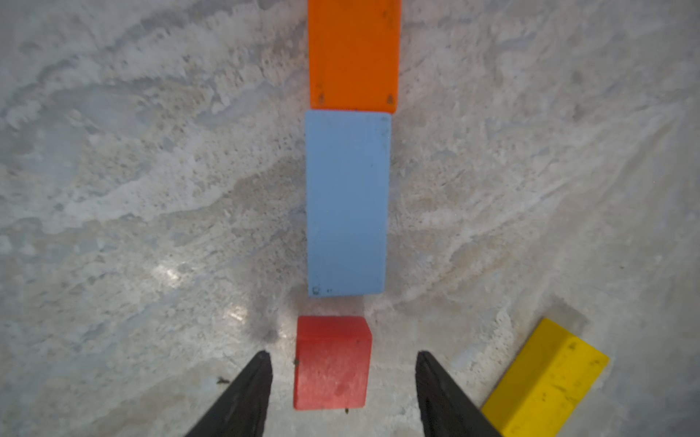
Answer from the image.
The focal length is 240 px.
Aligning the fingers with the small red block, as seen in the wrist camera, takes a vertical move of 0.8 cm down.
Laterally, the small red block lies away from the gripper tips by 0.5 cm left.
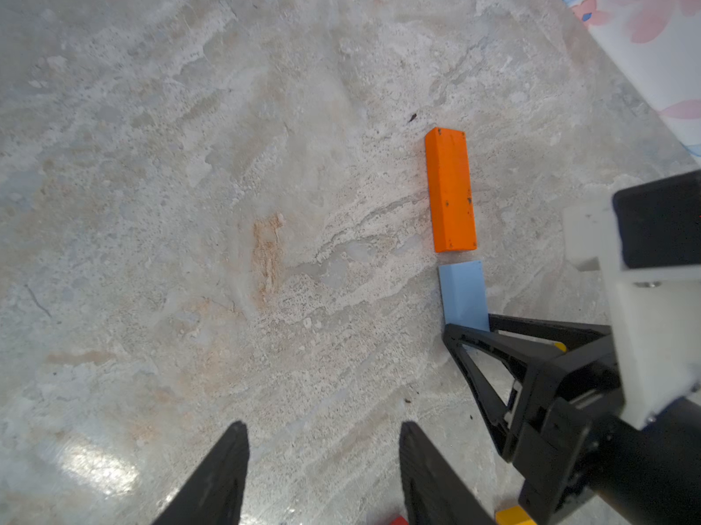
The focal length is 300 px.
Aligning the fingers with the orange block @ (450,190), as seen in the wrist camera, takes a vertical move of 3.4 cm up.
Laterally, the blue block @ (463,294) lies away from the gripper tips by 10.0 cm right.
